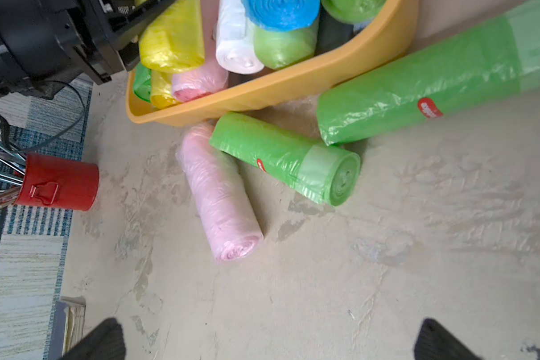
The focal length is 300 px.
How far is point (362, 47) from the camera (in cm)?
18.6
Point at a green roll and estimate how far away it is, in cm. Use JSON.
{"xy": [317, 169], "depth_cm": 23.0}
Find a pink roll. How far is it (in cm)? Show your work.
Location: (228, 218)
Endpoints: (195, 200), (242, 182)
Apparent size = √((242 − 195)² + (200 − 182)²) = 50 px
Real size ≈ 5.2 cm
Distance = focal length × real size ÷ apparent size = 300 × 5.2 ÷ 50 = 31.2 cm
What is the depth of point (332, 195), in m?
0.230
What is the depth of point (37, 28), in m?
0.210
